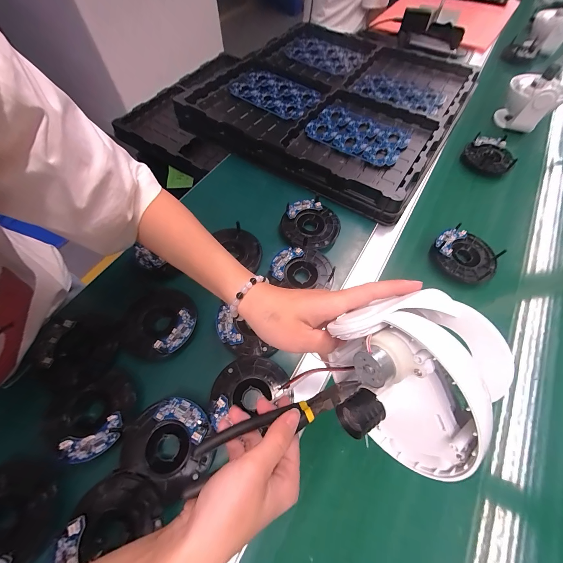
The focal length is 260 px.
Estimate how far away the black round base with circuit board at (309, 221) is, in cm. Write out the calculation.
Edges: (278, 226), (340, 225)
Actual size: about 10.9 cm
Size in the image = sqrt((340 - 278)^2 + (226 - 225)^2) = 62 px
Depth = focal length * actual size / size in the image = 260 * 10.9 / 62 = 45.7 cm
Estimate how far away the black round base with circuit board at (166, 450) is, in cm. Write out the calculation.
Edges: (197, 403), (146, 478)
Actual size: about 10.6 cm
Size in the image = sqrt((197 - 146)^2 + (478 - 403)^2) = 91 px
Depth = focal length * actual size / size in the image = 260 * 10.6 / 91 = 30.3 cm
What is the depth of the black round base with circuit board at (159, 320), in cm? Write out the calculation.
Edges: (122, 324), (196, 324)
Actual size: about 10.4 cm
Size in the image = 196 - 122 = 74 px
Depth = focal length * actual size / size in the image = 260 * 10.4 / 74 = 36.5 cm
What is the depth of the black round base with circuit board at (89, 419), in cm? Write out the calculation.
Edges: (45, 441), (137, 396)
Actual size: about 12.3 cm
Size in the image = sqrt((137 - 45)^2 + (441 - 396)^2) = 102 px
Depth = focal length * actual size / size in the image = 260 * 12.3 / 102 = 31.4 cm
